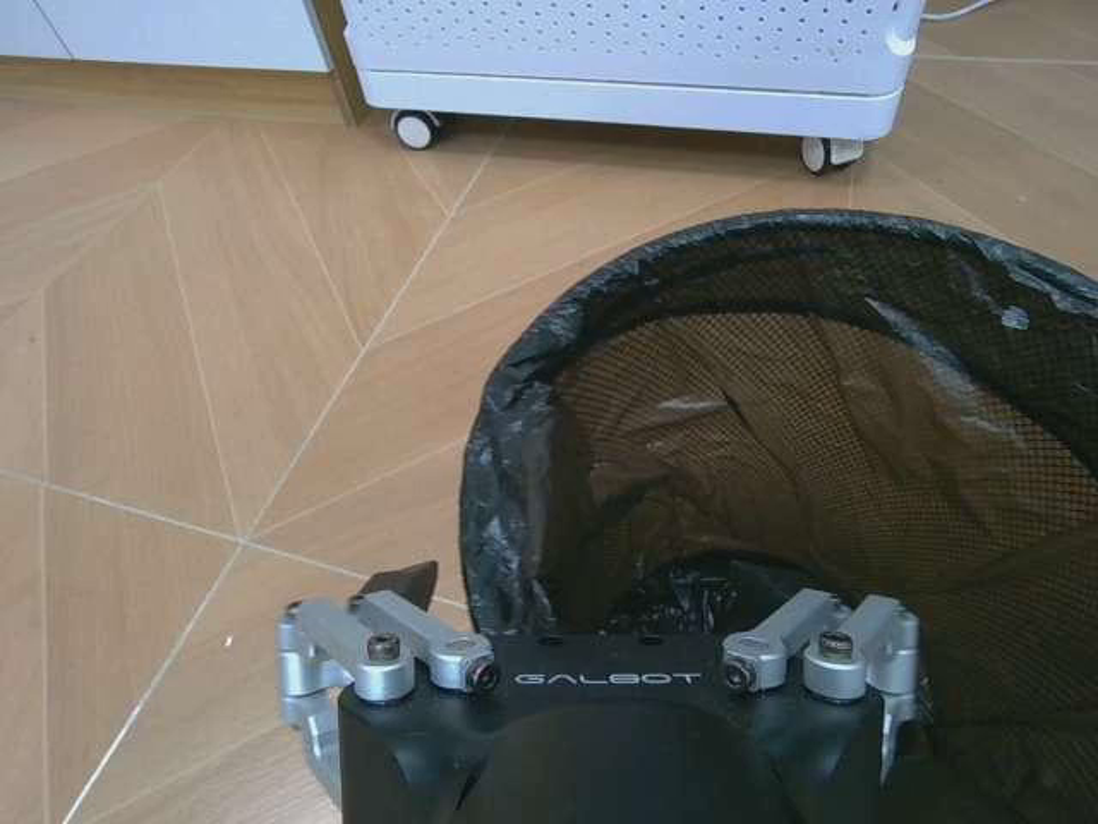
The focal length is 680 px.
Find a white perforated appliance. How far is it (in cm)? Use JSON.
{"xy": [814, 69], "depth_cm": 59.8}
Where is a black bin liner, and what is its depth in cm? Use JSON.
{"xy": [844, 402], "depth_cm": 29.8}
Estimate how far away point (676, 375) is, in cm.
30.0
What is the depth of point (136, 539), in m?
0.520
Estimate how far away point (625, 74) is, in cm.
65.4
